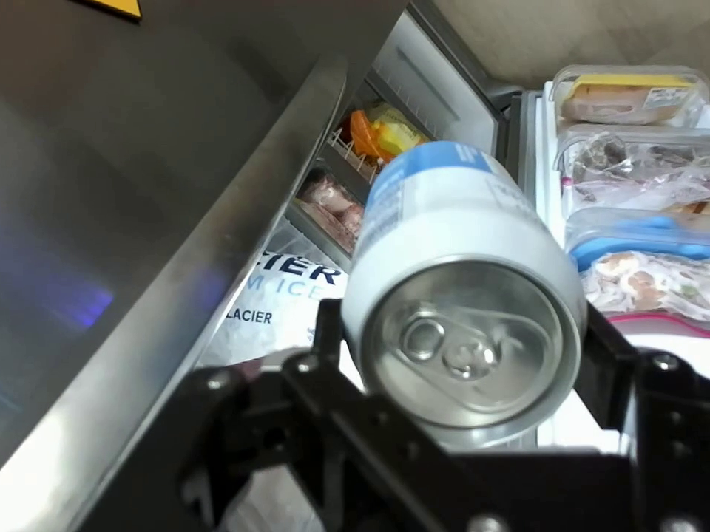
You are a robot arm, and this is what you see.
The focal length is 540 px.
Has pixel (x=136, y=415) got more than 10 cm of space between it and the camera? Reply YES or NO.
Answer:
YES
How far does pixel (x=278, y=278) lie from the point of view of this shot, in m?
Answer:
0.749 m or so.
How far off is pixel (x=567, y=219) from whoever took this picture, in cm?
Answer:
The camera is 77.8 cm from pixel (x=567, y=219).
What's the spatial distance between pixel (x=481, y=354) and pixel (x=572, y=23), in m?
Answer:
About 1.389 m, straight-line.
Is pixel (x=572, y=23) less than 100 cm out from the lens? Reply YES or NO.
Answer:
NO
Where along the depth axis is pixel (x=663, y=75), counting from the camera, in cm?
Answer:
Looks like 107.4 cm.
